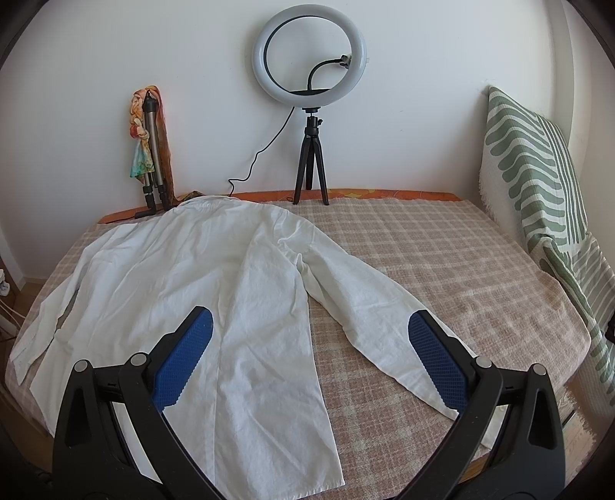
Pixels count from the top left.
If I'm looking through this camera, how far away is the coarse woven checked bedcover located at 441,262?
Approx. 37.7 centimetres
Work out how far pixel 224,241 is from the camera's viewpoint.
Approx. 41.8 centimetres
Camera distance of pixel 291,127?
Approx. 53.6 centimetres
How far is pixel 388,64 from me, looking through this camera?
Approx. 45.4 centimetres
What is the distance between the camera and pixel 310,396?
Approx. 20.2 centimetres
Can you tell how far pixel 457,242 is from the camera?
Approx. 43.0 centimetres
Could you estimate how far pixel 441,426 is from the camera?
Approx. 15.8 centimetres
